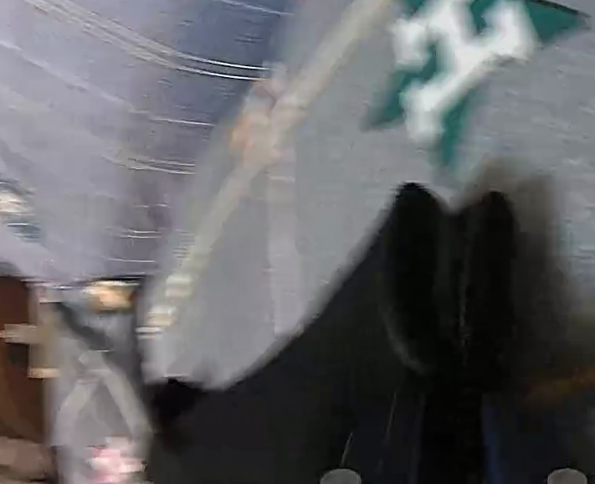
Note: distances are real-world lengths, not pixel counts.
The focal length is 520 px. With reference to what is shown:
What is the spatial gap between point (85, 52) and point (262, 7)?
0.20 meters

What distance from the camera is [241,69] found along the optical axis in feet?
1.55

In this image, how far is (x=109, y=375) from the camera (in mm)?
742

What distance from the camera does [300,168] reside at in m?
0.28

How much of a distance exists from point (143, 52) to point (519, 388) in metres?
0.46

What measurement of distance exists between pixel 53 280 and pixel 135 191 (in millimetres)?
369

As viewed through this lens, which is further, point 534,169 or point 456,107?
point 456,107

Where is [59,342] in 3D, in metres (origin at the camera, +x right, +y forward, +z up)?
(-0.470, 0.906, -0.185)

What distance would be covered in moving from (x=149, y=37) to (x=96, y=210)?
306 millimetres

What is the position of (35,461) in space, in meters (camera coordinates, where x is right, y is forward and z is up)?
(-0.534, 0.836, -0.402)

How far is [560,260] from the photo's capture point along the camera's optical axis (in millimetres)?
120

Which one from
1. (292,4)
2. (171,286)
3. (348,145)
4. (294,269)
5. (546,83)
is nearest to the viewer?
(546,83)

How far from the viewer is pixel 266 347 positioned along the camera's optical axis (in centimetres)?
29.2

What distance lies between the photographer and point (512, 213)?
0.433ft

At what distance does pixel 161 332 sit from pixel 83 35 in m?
0.36

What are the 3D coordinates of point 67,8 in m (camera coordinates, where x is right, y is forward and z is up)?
(-0.242, 0.436, 0.220)

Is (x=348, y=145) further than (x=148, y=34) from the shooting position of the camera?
No

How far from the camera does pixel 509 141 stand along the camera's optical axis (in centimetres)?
14.1

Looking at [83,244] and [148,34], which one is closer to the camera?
[148,34]

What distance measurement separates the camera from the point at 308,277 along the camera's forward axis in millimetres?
252

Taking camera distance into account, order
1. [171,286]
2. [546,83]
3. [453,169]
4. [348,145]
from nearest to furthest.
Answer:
1. [546,83]
2. [453,169]
3. [348,145]
4. [171,286]

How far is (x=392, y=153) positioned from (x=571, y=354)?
0.361ft

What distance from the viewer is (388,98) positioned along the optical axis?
0.21 metres
